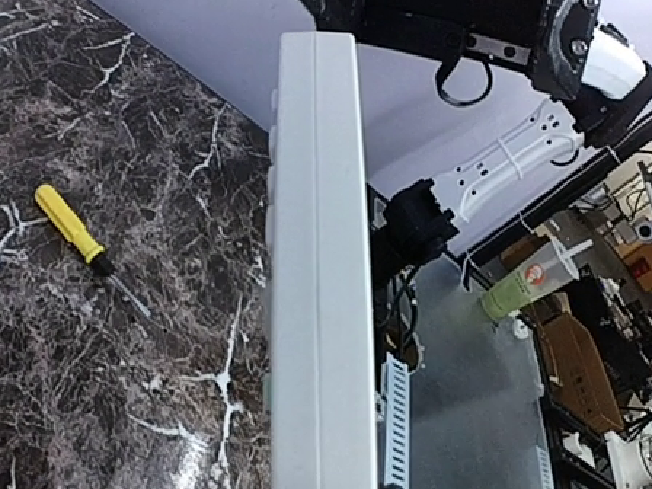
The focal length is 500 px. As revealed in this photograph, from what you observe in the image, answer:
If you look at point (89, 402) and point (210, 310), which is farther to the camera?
point (210, 310)

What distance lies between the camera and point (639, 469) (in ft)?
2.76

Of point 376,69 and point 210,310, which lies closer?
point 210,310

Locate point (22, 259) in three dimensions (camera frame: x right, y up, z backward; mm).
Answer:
(-239, -12, -344)

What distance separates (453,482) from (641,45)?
2.253 ft

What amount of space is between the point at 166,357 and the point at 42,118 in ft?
0.89

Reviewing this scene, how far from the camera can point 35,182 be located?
15.42 inches

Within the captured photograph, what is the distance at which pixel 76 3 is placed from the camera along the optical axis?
57.7cm

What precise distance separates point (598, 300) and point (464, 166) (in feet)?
10.45

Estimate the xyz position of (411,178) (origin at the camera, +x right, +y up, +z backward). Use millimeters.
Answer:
(146, 113, -842)

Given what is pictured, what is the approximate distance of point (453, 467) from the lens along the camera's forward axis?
22.05 inches

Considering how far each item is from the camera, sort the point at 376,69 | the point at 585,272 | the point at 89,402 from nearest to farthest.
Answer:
the point at 89,402 → the point at 376,69 → the point at 585,272

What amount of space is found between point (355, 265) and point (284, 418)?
1.28 inches

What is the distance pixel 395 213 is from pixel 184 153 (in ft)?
0.86

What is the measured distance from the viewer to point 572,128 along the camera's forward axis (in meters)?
0.52

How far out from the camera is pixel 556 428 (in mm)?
840

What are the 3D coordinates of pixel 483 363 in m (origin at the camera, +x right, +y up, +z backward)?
(0.257, -0.192, -0.771)

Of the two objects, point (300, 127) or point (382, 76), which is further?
point (382, 76)

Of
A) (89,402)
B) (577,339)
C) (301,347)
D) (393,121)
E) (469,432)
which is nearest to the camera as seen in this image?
(301,347)

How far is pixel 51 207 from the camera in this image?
37.6cm

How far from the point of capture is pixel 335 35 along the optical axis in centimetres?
12.1

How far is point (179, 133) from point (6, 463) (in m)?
0.43

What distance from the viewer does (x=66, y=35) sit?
1.730 feet
